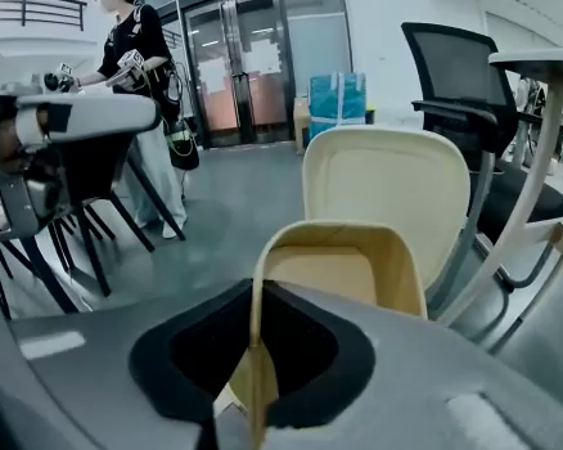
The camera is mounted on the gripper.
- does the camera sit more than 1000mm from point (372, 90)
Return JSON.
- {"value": true}
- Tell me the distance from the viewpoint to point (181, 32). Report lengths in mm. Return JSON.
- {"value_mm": 1926}
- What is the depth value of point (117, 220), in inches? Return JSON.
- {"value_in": 53.1}
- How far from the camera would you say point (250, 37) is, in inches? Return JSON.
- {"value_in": 80.2}
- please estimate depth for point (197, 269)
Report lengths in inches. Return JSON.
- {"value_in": 37.8}
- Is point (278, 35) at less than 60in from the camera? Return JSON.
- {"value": false}
